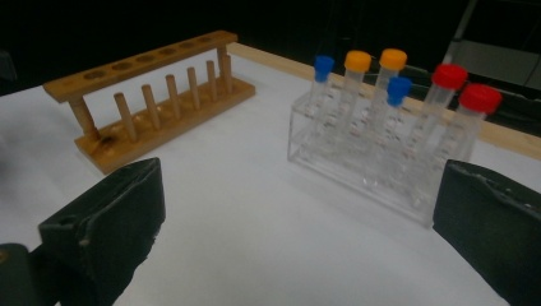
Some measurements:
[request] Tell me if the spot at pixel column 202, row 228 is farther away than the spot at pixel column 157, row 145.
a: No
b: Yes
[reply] a: No
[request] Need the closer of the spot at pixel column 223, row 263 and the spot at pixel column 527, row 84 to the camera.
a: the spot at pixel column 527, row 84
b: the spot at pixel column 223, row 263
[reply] b: the spot at pixel column 223, row 263
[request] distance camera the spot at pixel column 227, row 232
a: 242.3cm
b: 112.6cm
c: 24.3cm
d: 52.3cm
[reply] c: 24.3cm
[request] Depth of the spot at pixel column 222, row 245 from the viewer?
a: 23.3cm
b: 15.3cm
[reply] a: 23.3cm
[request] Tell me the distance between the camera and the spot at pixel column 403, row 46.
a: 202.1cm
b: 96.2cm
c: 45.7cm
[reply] a: 202.1cm
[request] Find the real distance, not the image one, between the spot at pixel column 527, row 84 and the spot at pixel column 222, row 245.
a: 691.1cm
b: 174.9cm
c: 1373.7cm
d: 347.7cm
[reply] b: 174.9cm
